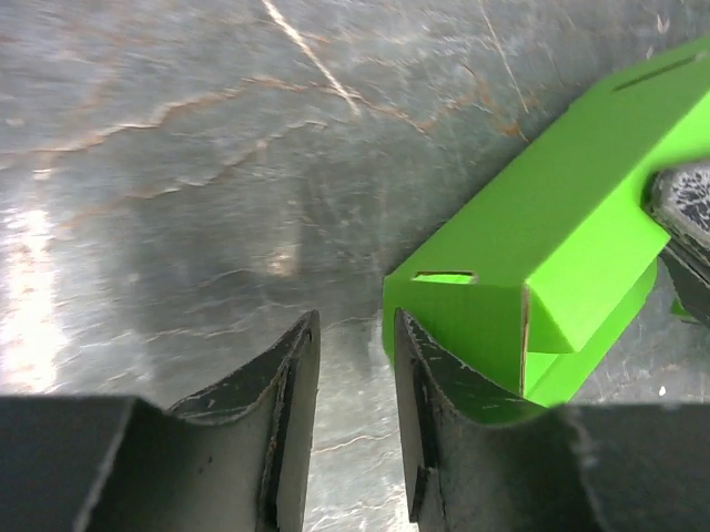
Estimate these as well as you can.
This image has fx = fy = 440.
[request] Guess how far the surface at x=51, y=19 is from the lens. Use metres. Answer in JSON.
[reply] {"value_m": 0.117}
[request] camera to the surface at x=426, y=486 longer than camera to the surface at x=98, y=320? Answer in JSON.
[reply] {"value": false}
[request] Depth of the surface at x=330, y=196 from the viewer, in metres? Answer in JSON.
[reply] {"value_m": 0.161}
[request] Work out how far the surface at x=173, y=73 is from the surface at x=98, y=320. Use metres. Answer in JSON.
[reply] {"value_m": 0.079}
